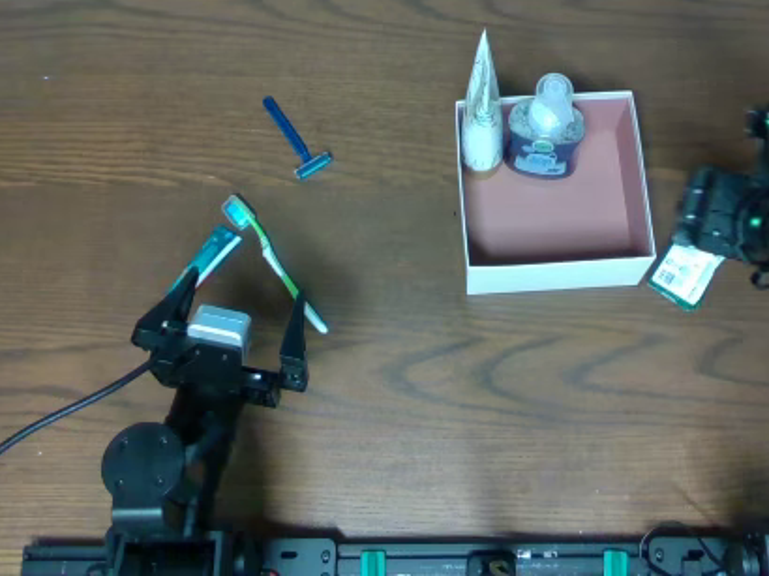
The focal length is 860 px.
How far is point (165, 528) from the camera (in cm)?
59.3
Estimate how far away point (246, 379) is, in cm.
68.9
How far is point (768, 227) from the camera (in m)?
0.613
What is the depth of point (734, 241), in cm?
67.5
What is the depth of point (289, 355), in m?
0.700
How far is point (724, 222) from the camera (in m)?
0.673
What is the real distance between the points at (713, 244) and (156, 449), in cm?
44.3
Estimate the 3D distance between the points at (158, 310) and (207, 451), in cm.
12.3
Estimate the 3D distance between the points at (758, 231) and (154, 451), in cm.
46.0
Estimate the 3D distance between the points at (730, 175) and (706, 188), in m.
0.026
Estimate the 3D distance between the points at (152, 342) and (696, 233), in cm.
45.2
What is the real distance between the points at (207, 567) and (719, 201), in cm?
47.7
